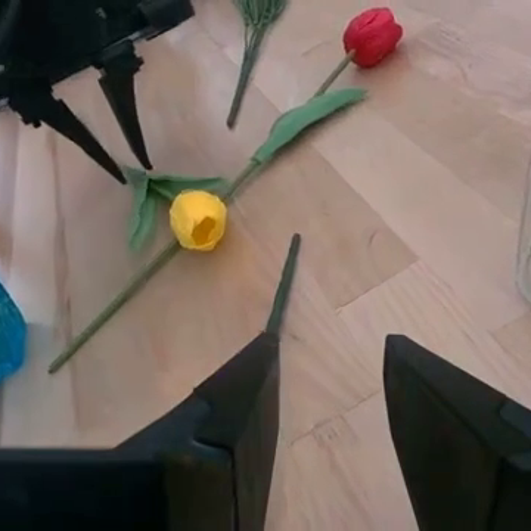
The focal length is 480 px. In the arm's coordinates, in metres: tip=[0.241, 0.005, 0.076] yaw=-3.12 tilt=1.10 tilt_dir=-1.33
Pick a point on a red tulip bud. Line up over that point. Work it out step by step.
Red tulip bud: at (373, 31)
Going straight down, the gripper lands at: (413, 467)
Gap right in the image: about 0.024 m, ignoring height (the point only appears left of the landing spot because of the viewpoint)
Gap up in the image: about 0.282 m
Image right, in the arm's axes = (cos(yaw), sin(yaw)) = (cos(-3.12), sin(-3.12)) = (-1.000, -0.022)
Image up, in the arm's axes = (-sin(yaw), cos(yaw)) = (0.022, -1.000)
Move = gap right * image right + gap up * image up = 0.024 * (-1.000, -0.022) + 0.282 * (0.022, -1.000) = (-0.018, -0.283) m
New position = tip + move = (0.241, 0.005) + (-0.018, -0.283) = (0.223, -0.278) m
Distance to move = sqrt((-0.018)^2 + (-0.283)^2) = 0.284 m
Already lined up (within 0.02 m)? 0.284 >= 0.02, so no
